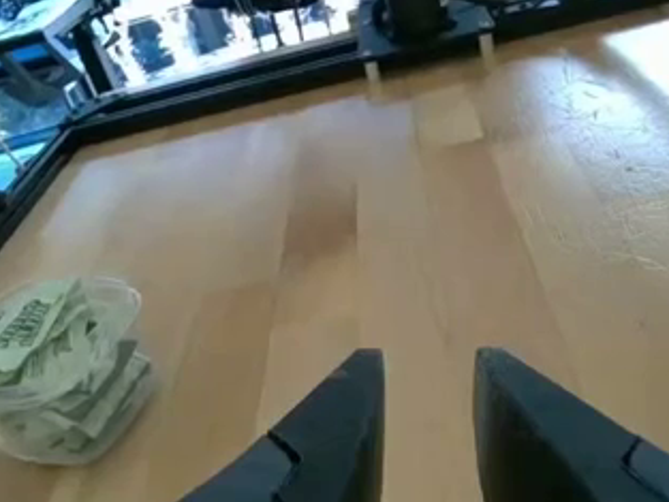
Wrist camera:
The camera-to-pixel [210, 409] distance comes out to 327 mm.
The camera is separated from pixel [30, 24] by 1880 mm.
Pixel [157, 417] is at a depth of 333 mm.
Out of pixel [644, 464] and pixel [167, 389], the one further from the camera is pixel [167, 389].
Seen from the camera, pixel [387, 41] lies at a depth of 667 mm.
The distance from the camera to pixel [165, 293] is 427 mm.
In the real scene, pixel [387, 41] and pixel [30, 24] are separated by 1551 mm, point to point.
